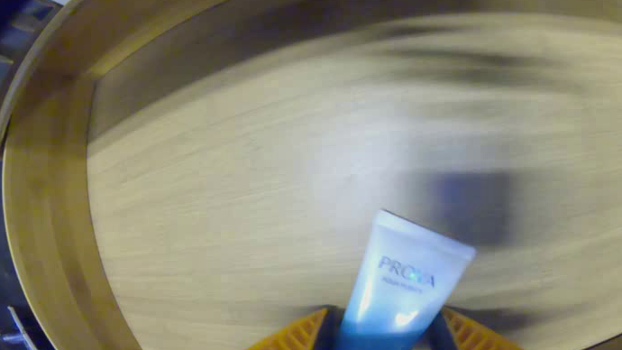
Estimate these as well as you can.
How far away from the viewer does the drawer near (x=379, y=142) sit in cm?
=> The z-distance from the camera to the drawer near (x=379, y=142) is 13.0 centimeters.
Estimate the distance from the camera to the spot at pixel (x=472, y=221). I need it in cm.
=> The depth of the spot at pixel (x=472, y=221) is 11.4 centimeters.
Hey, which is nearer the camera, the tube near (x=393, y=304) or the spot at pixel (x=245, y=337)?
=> In this photo, of the tube near (x=393, y=304) and the spot at pixel (x=245, y=337), the one closer to the camera is the tube near (x=393, y=304).
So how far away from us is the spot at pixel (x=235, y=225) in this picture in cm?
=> From the viewpoint of this photo, the spot at pixel (x=235, y=225) is 15.0 centimeters away.
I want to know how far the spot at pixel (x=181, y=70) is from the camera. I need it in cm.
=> The distance between the lens and the spot at pixel (x=181, y=70) is 17.8 centimeters.
